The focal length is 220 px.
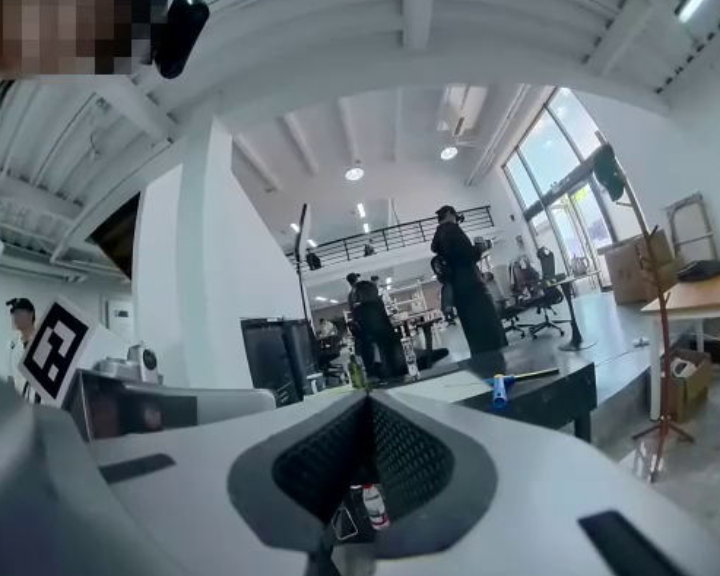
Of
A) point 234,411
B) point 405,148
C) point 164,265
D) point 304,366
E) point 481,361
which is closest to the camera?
point 234,411

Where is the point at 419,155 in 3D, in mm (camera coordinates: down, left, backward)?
(-4269, -1901, -6318)

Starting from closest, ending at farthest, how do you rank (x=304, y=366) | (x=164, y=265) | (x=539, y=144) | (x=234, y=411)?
(x=234, y=411) → (x=164, y=265) → (x=304, y=366) → (x=539, y=144)

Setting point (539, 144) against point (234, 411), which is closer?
point (234, 411)

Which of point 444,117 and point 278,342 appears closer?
point 278,342

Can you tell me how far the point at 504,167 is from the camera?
5.23 meters

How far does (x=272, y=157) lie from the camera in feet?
18.98

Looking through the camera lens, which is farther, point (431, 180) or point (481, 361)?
point (431, 180)

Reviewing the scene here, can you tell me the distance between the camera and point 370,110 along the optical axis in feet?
15.57

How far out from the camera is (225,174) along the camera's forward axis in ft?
4.04

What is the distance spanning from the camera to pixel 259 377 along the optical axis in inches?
51.12

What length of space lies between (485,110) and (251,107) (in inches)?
235.75

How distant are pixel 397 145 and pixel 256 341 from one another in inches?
263.22

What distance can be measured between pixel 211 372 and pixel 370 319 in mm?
1148

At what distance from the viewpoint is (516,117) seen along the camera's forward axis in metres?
3.75

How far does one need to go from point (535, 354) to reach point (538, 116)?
602.7cm

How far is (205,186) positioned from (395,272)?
6.29 metres

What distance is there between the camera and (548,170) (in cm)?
380.7

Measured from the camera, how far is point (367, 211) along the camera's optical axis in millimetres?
6898

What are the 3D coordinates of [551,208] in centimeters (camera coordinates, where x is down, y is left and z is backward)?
(-196.5, -467.3, -415.8)

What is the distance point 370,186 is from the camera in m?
6.77

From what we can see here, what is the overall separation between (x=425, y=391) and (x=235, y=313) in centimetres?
102.8

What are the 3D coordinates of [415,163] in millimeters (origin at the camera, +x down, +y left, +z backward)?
(-4196, -1834, -6663)
